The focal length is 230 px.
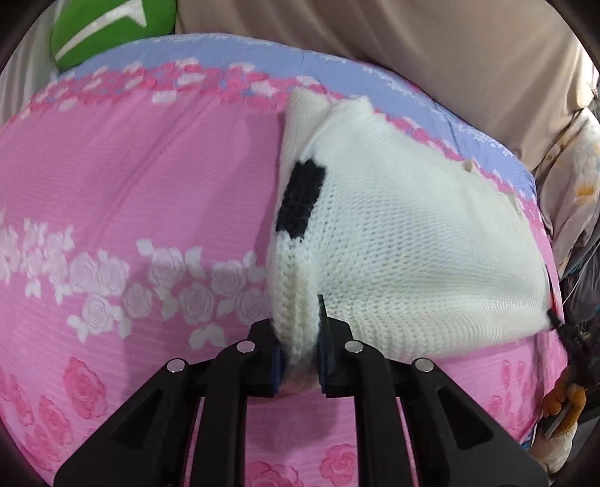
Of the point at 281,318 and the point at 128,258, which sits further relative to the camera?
the point at 128,258

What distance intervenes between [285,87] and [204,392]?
325 mm

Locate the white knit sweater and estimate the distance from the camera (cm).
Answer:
(393, 232), 14.4 cm

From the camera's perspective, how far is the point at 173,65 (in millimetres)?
227

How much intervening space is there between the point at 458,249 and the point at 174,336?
212 mm

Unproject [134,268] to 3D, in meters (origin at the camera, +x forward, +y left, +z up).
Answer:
(0.113, 0.100, -0.015)

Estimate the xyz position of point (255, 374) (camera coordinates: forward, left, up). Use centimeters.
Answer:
(6.7, 1.5, -4.4)

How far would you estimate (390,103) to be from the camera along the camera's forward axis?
13.09 inches

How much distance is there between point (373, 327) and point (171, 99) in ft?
0.97

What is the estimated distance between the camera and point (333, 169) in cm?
15.0

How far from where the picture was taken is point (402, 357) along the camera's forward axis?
0.11 metres

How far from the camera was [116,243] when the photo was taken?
0.12m

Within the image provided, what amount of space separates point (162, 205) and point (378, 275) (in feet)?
0.49

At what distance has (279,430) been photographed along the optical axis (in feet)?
0.30

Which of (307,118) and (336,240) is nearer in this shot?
(336,240)

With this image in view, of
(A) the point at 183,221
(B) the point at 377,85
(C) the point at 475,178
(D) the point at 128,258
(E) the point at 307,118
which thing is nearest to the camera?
(D) the point at 128,258

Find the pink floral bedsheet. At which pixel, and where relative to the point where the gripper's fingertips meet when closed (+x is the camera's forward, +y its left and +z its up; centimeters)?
[131, 180], offset (0.8, 13.0, 8.4)

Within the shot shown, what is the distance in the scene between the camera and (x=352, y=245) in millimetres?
132

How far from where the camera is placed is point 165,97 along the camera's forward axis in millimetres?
195
